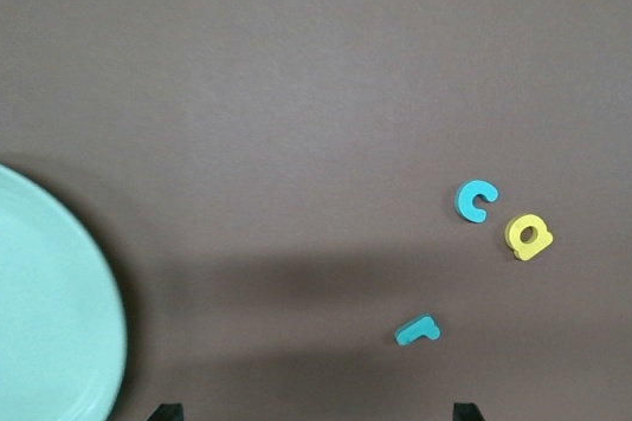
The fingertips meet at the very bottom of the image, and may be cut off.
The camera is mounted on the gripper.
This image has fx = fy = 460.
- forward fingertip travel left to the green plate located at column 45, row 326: 3.8 inches
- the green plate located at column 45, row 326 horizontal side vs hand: left
